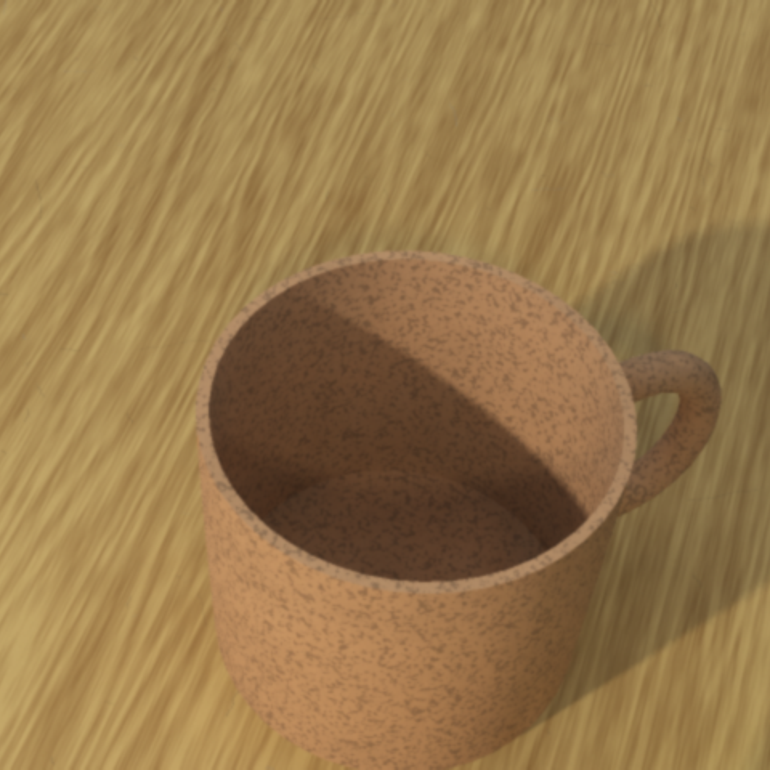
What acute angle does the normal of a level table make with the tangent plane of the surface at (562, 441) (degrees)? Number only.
2
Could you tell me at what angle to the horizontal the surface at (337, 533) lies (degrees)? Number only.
0
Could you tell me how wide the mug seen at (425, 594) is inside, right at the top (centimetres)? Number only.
8.9
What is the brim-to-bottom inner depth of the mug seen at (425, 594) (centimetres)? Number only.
7.7
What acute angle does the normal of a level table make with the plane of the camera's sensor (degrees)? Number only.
50
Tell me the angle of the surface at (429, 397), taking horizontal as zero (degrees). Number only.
88
